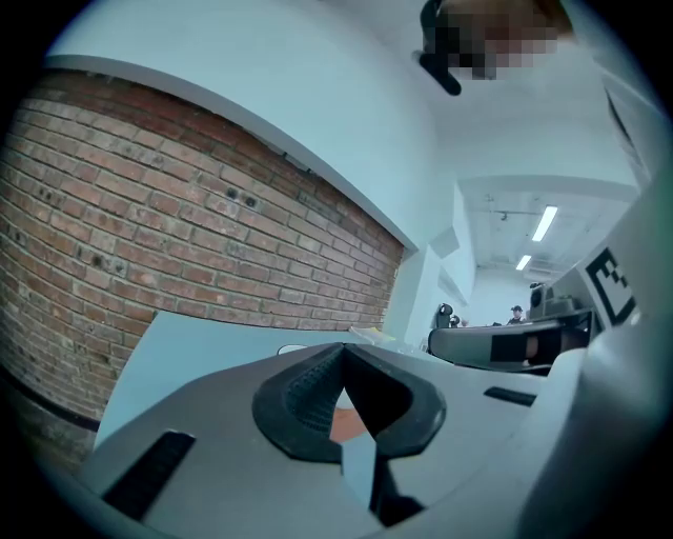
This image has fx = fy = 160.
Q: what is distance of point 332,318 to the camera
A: Maybe 80.4 centimeters.
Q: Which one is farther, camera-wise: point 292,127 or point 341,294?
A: Point 341,294 is further away.
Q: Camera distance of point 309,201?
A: Point 309,201 sits about 63.9 centimeters away.
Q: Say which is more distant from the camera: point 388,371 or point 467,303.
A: I think point 467,303.
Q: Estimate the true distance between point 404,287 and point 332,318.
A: 59.2 centimeters
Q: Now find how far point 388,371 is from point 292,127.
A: It comes to 63.8 centimeters.
